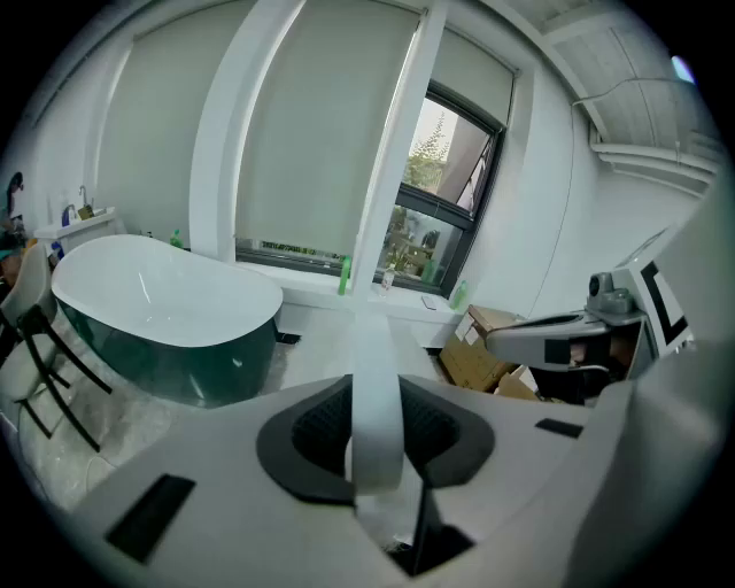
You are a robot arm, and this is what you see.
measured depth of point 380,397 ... 89 millimetres
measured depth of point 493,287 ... 1076 millimetres
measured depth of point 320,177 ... 819 millimetres
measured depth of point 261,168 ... 734 millimetres
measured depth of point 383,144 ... 762 millimetres
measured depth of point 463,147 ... 1095 millimetres
